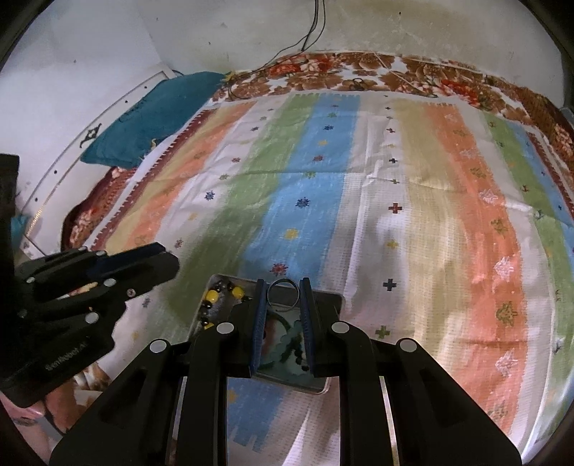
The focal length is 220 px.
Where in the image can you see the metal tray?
(325,299)

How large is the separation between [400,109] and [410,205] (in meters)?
0.35

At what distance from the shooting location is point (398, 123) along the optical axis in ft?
1.36

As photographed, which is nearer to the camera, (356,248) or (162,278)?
(162,278)

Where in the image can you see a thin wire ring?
(283,291)

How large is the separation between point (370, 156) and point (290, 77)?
59.2 centimetres

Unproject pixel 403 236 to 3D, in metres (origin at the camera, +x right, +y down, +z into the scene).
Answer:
(0.155, 0.003, 0.266)

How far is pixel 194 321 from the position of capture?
0.20 meters

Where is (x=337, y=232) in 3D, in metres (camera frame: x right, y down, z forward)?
(0.070, -0.003, 0.299)

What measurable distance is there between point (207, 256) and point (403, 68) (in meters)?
0.86

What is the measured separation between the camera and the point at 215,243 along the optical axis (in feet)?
1.10

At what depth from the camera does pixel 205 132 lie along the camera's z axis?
0.61 meters

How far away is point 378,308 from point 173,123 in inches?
33.99

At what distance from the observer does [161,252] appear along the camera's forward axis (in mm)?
131

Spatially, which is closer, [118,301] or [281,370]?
[118,301]

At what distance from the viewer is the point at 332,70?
66.7 cm

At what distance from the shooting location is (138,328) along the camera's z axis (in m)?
0.26

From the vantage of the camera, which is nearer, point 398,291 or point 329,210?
point 398,291

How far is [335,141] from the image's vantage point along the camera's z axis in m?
0.42
